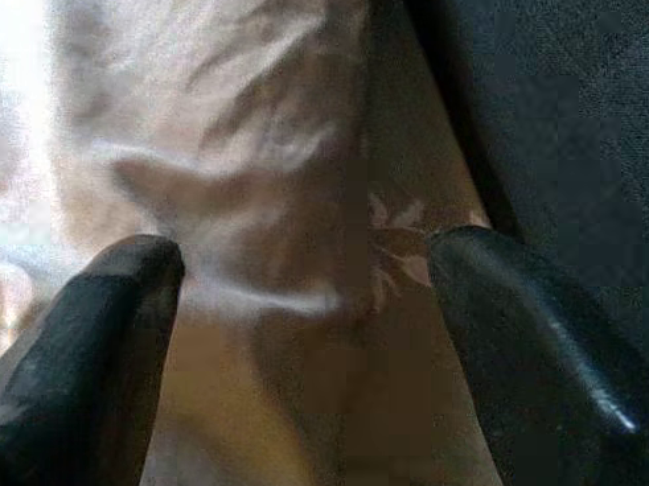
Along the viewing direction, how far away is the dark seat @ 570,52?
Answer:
23.7 cm
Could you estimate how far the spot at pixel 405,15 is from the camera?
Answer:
36.9 cm
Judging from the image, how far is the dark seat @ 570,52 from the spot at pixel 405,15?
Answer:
16.1 cm
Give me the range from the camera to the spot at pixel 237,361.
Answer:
15.1 cm
